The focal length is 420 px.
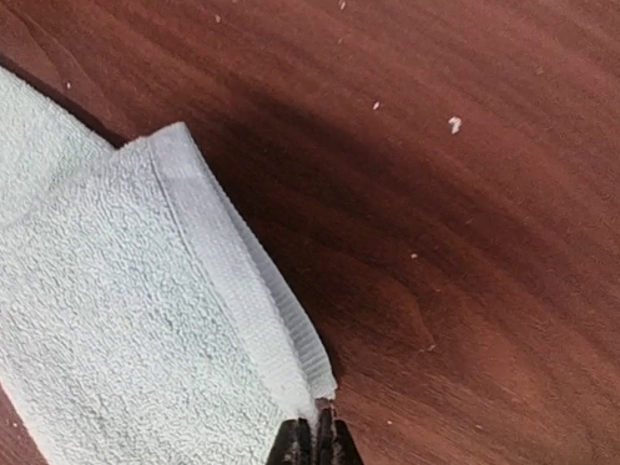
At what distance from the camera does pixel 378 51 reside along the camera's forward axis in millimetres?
161

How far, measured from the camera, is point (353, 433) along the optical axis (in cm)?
16.5

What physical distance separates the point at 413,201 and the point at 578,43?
10.8 centimetres

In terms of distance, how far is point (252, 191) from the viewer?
16.8cm

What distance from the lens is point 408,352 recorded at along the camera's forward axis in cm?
16.2

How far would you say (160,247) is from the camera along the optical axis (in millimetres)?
121

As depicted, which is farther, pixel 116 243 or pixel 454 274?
pixel 454 274

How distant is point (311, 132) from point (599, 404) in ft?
0.582

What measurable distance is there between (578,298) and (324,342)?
10.8 centimetres

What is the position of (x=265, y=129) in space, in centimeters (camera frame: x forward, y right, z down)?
(16.7, -1.8, -4.2)

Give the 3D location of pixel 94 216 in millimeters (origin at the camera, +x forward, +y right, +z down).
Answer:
(124, -69, -5)

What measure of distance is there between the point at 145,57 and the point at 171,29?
1.8 centimetres

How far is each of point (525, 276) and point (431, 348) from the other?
0.158ft

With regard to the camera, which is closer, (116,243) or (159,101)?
(116,243)

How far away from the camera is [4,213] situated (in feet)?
0.594

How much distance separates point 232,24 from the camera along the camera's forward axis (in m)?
0.169

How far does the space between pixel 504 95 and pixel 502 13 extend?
0.039 meters

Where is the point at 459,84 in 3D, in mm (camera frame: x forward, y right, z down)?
(157, 61, -60)

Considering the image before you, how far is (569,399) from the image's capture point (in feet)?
0.501

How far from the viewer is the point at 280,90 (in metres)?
0.166
